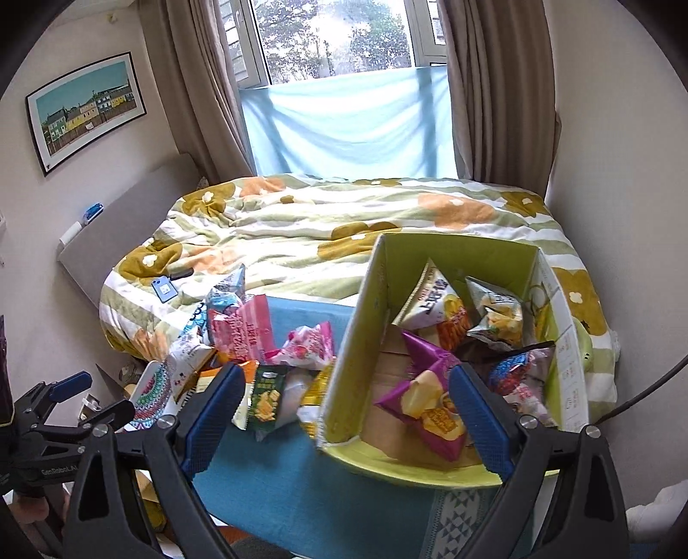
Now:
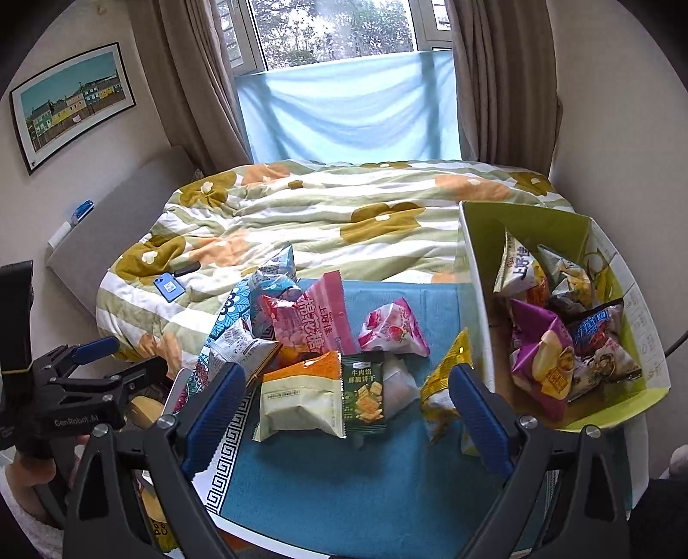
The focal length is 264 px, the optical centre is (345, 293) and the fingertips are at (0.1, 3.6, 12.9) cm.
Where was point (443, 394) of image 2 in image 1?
[304, 409]
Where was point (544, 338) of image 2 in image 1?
[419, 377]
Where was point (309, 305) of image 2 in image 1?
[237, 321]
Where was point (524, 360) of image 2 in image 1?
[393, 395]
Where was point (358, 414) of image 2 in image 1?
[257, 413]
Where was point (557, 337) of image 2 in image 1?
[437, 379]
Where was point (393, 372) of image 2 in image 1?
[295, 385]
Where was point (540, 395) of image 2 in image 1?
[423, 431]
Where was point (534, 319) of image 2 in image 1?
[422, 356]
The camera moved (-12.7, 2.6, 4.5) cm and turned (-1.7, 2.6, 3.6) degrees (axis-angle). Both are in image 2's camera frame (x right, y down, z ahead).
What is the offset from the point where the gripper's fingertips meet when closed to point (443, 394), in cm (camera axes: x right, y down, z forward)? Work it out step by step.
In image 1: (304, 409)
Lens distortion: too large to triangulate
Depth by eye ≈ 19.8 cm
Right of the camera ≈ 8.2 cm
Down from the camera ≈ 8.4 cm
Offset = (right, down, depth) - fingertips = (8.2, 8.4, 19.8) - (0.1, 3.6, 12.9) = (8.1, 4.8, 6.9) cm
Is that point where the fingertips would close? no
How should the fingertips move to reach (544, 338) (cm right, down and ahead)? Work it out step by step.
In image 1: (419, 377)
Lens distortion: too large to triangulate
Depth by eye ≈ 19.9 cm
Right of the camera ≈ 19.3 cm
Down from the camera ≈ 4.3 cm
Offset = (right, down, depth) - fingertips = (19.3, 4.3, 19.9) - (0.1, 3.6, 12.9) = (19.2, 0.7, 7.0) cm
Is that point where the fingertips would close? no
